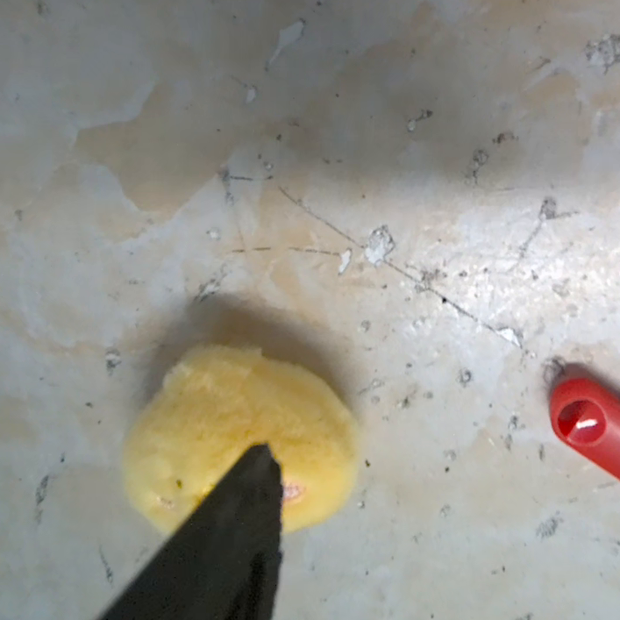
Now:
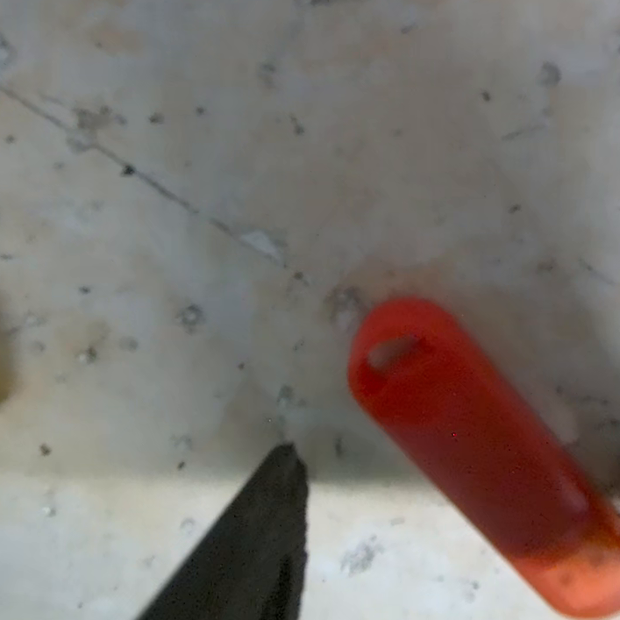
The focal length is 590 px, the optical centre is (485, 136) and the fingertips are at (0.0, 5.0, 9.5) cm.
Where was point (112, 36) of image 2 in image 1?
[446, 236]
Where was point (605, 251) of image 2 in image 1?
out of view
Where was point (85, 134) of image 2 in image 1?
[424, 283]
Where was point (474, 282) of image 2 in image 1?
out of view
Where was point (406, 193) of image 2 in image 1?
[587, 306]
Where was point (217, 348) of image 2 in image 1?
[477, 395]
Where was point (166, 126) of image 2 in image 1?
[467, 278]
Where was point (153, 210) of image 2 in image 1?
[453, 320]
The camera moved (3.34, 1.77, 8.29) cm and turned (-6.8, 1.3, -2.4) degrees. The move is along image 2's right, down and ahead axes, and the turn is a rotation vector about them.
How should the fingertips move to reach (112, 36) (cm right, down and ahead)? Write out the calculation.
Match in image 1: (446, 236)
Lens distortion: small
With the camera's turn undone = (446, 236) rotated by (6.8, -1.3, 2.4) degrees = (430, 163)
Disparity in x = 430 − 112 = 318 px
Pixels from centre = 430 − 485 = -55 px
Depth = (focal length × move right − pixels from centre × move ahead) ÷ disparity = (590 × 3.34 − (-55) × 8.29) ÷ 318 = (1970.6 − (-455.95)) ÷ 318 = 2426.55 ÷ 318 = 7.6 cm
Right of the camera = (x − centre x) × depth ÷ focal length = (112 − 485) × 7.6 ÷ 590 = -4.8 cm
Down from the camera = (y − centre y) × depth ÷ focal length = (36 − 136) × 7.6 ÷ 590 = -1.3 cm
Offset = (right, down, depth) − fingertips = (-4.8, -1.3, 7.6) − (0.0, 5.0, 9.5) = (-4.8, -6.3, -1.9) cm
Would the fingertips close on that exact spot? no
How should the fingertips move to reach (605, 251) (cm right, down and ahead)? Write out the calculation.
Match in image 1: out of view, so can't triangulate
Estimated depth ≈ 8.2 cm
Right of the camera = (x − centre x) × depth ÷ focal length = (605 − 485) × 8.2 ÷ 590 = 1.7 cm
Down from the camera = (y − centre y) × depth ÷ focal length = (251 − 136) × 8.2 ÷ 590 = 1.6 cm
Offset = (right, down, depth) − fingertips = (1.7, 1.6, 8.2) − (0.0, 5.0, 9.5) = (1.7, -3.4, -1.3) cm
Would the fingertips close on that exact spot? no
